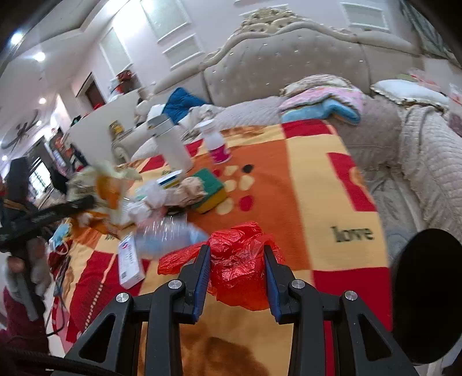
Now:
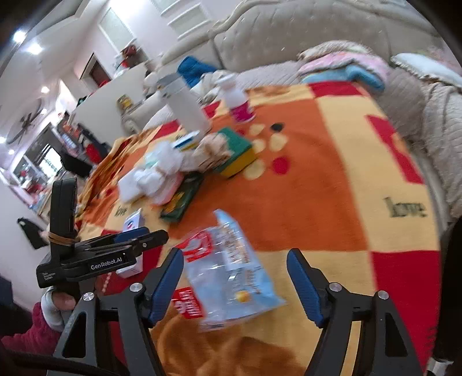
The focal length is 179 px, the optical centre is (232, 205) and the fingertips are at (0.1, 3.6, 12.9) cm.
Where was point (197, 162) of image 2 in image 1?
[178, 199]
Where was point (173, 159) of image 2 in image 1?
[158, 196]
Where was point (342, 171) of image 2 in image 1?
[295, 207]
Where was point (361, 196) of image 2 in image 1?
[309, 226]
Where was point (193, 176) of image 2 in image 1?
[175, 210]
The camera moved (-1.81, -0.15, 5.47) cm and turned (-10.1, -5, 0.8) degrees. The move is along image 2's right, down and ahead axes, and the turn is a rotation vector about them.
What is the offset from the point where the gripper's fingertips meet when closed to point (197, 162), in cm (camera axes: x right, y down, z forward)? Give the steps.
In image 1: (178, 199)
Lens distortion: small
With the camera's turn undone = (178, 199) rotated by (10.1, 5, -0.8) degrees = (193, 168)
Parallax in y = 168 − 162 = 6 px, too small to triangulate
Estimated depth ≈ 23.6 cm
Right of the camera ≈ -4.8 cm
Down from the camera ≈ -5.9 cm
From the fingertips = (right, down, depth) − fingertips = (-4.8, -5.9, 23.6) − (0.1, 3.6, 12.9) = (-4.9, -9.5, 10.7) cm
Between the fingers? no
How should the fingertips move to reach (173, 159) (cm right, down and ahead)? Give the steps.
In image 1: (158, 196)
Lens distortion: small
With the camera's turn undone = (158, 196) rotated by (10.1, 5, -0.8) degrees = (174, 165)
Parallax in y = 165 − 159 = 6 px, too small to triangulate
Estimated depth ≈ 23.7 cm
Right of the camera ≈ -8.4 cm
Down from the camera ≈ -6.5 cm
From the fingertips = (right, down, depth) − fingertips = (-8.4, -6.5, 23.7) − (0.1, 3.6, 12.9) = (-8.5, -10.1, 10.8) cm
Between the fingers? no
